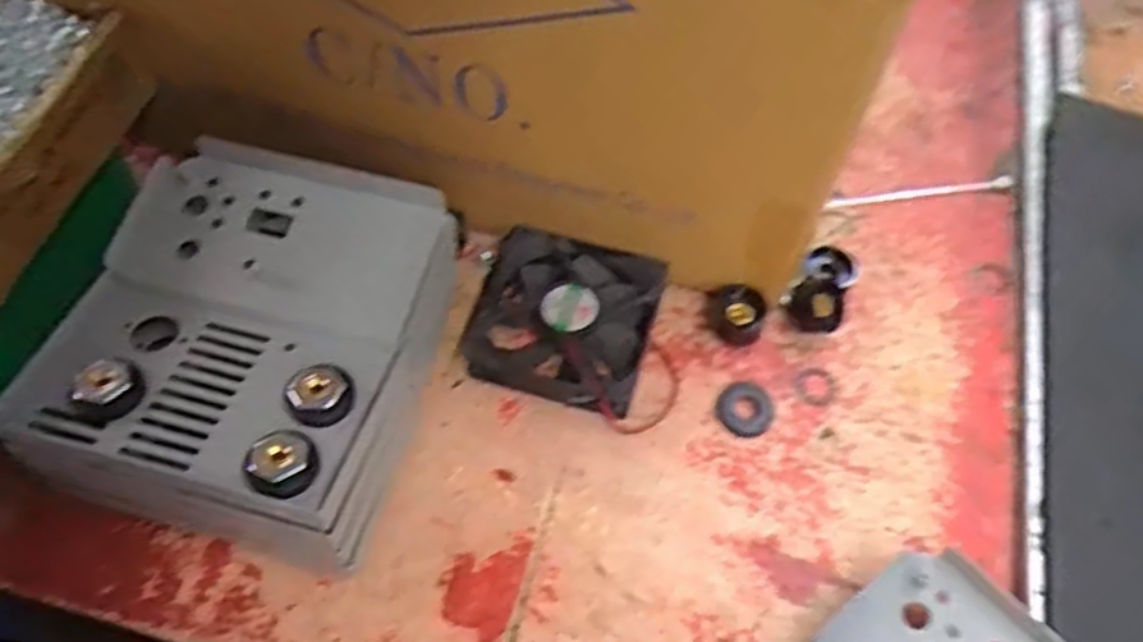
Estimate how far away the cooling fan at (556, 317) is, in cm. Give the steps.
Endpoints: (470, 313), (678, 389)
Actual span ≈ 12.3 cm
Span in the image = √((678 - 470)² + (389 - 313)²) = 221 px
Focal length ≈ 880 px
Distance from the camera = focal length × actual span / span in the image = 880 × 12.3 / 221 = 49.0 cm
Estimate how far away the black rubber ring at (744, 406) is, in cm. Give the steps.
Endpoints: (714, 409), (774, 409)
Actual span ≈ 3.2 cm
Span in the image = 774 - 714 = 60 px
Distance from the camera = focal length × actual span / span in the image = 880 × 3.2 / 60 = 46.9 cm
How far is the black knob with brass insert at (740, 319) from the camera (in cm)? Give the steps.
Endpoints: (737, 284), (737, 346)
Actual span ≈ 3.5 cm
Span in the image = 346 - 284 = 62 px
Distance from the camera = focal length × actual span / span in the image = 880 × 3.5 / 62 = 49.7 cm
